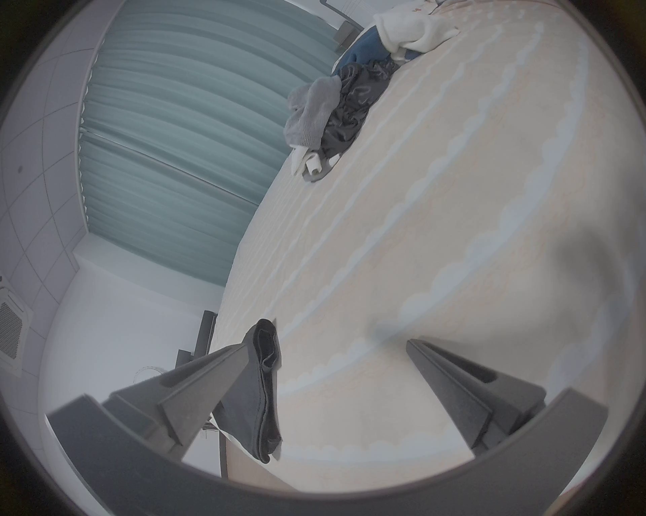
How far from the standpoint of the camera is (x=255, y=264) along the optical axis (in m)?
0.557

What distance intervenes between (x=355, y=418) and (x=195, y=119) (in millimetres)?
1894

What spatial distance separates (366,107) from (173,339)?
290.1cm

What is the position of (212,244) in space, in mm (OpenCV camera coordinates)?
(-1382, -167, 1968)

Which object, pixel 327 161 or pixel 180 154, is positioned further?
pixel 180 154

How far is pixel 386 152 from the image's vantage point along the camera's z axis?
0.609 ft

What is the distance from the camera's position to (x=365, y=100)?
26.8 cm

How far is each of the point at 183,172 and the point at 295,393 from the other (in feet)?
6.514

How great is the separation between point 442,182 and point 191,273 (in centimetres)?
296.9

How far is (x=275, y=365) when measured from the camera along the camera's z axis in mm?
216

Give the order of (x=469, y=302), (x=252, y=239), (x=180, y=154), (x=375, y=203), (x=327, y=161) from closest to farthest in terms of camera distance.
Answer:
(x=469, y=302) < (x=375, y=203) < (x=327, y=161) < (x=252, y=239) < (x=180, y=154)

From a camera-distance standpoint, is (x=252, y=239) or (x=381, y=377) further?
(x=252, y=239)

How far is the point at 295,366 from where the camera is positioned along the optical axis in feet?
0.606

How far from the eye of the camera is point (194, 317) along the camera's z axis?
2.094 m

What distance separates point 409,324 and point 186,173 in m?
2.014

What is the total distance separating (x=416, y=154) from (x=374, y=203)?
0.066 metres

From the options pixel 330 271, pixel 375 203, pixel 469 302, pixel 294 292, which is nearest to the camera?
pixel 469 302

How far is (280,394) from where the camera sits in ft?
0.605

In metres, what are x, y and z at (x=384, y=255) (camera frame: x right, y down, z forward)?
(0.052, -0.002, 0.141)

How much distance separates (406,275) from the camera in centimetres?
11.7

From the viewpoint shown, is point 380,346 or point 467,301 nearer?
point 467,301

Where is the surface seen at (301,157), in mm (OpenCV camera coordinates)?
(-41, -192, 305)

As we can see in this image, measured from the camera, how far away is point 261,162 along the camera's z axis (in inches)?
55.17
